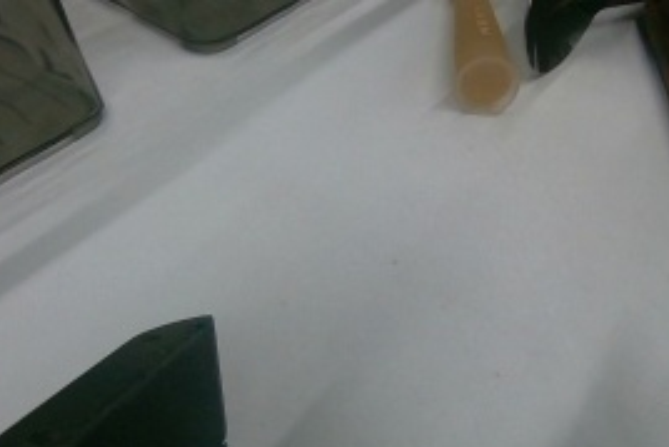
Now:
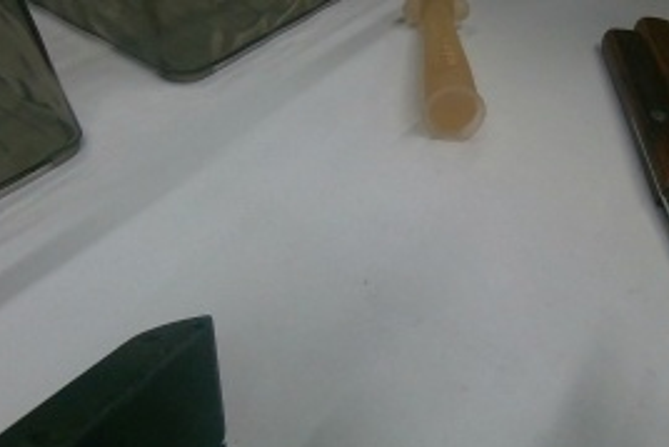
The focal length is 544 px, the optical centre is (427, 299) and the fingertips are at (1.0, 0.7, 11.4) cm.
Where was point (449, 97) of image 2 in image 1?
[482, 68]
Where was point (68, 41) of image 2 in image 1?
[89, 9]
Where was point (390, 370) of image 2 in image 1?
[419, 354]
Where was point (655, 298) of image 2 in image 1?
out of view
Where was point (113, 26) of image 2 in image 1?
out of view
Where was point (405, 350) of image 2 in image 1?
[434, 333]
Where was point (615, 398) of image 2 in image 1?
[653, 386]
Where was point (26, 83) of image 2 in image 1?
[46, 52]
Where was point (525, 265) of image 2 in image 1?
[561, 247]
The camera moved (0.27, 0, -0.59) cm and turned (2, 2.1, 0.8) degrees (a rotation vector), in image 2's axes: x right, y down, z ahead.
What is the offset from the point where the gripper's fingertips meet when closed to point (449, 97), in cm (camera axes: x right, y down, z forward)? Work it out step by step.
Same point in image 1: (482, 68)
Lens distortion: small
Without the rotation = (482, 68) rotated by (-2, -2.1, -0.8) degrees = (458, 90)
Shift in x = 458 - 449 = 9 px, too small to triangulate
Depth by eye ≈ 17.8 cm
Right of the camera = (x - centre x) * depth / focal length = (449 - 427) * 17.8 / 544 = 0.7 cm
Down from the camera = (y - centre y) * depth / focal length = (97 - 299) * 17.8 / 544 = -6.6 cm
Offset = (right, down, depth) - fingertips = (0.7, -6.6, 17.8) - (1.0, 0.7, 11.4) = (-0.3, -7.3, 6.4) cm
Is that point where the fingertips would close? no
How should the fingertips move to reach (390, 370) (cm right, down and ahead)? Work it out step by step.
Same point in image 1: (419, 354)
Lens distortion: small
Without the rotation = (419, 354) rotated by (-2, -2.1, -0.8) degrees = (400, 374)
Shift in x = 400 - 390 = 10 px
Pixels from centre = 400 - 427 = -27 px
Depth = (focal length * move right - pixels from centre * move ahead) / shift = (544 * 0.27 - (-27) * (-0.59)) / 10 = (146.88 - 15.93) / 10 = 130.95 / 10 = 13.1 cm
Right of the camera = (x - centre x) * depth / focal length = (390 - 427) * 13.1 / 544 = -0.9 cm
Down from the camera = (y - centre y) * depth / focal length = (370 - 299) * 13.1 / 544 = 1.7 cm
Offset = (right, down, depth) - fingertips = (-0.9, 1.7, 13.1) - (1.0, 0.7, 11.4) = (-1.9, 1.0, 1.7) cm
Is that point where the fingertips would close? maybe
